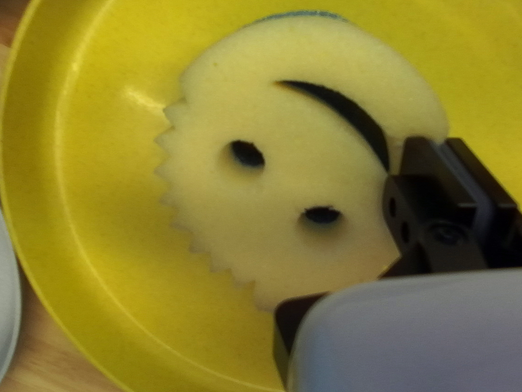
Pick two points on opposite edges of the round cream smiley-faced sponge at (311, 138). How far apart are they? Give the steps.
Physical span: about 10.1 cm
Edge pixels: (212, 264), (386, 44)
Span in the image = sqrt((386 - 212)^2 + (264 - 44)^2) = 280 px
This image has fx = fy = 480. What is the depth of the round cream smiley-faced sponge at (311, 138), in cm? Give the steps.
Distance = focal length * physical span / span in the image = 480 * 10.1 / 280 = 17.3 cm
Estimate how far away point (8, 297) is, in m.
0.245
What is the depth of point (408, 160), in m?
0.149
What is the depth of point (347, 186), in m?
0.161
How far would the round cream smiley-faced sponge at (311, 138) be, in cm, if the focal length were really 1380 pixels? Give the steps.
Distance = focal length * physical span / span in the image = 1380 * 10.1 / 280 = 49.8 cm
